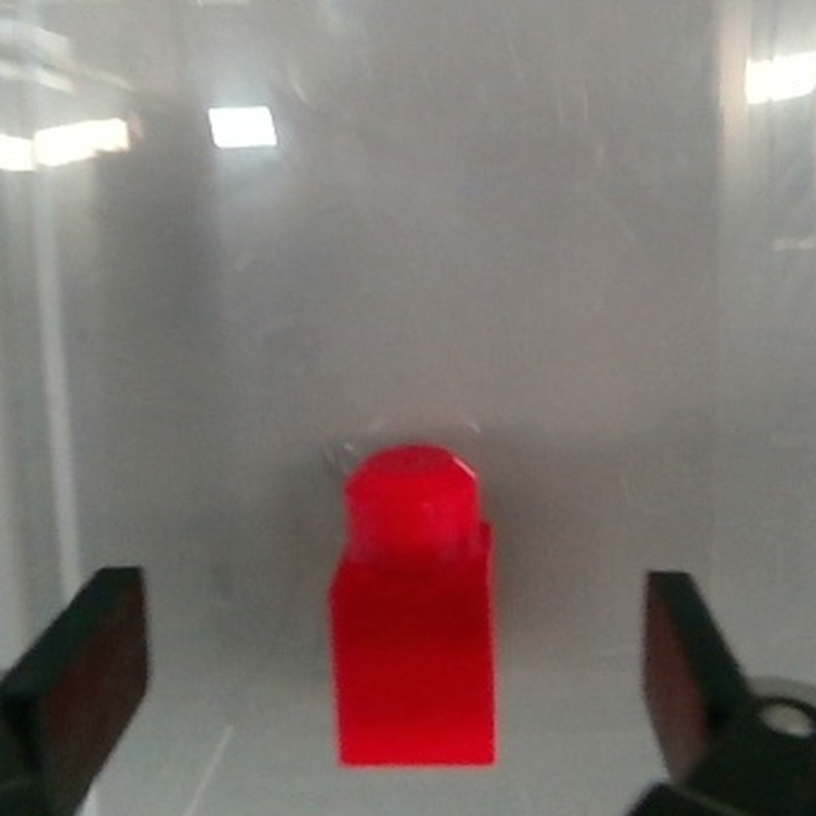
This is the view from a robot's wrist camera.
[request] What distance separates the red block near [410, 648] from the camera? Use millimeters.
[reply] 176
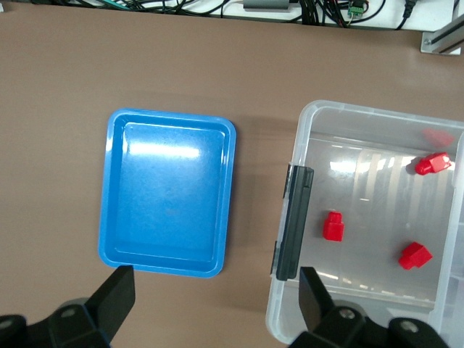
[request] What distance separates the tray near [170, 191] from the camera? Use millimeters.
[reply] 603
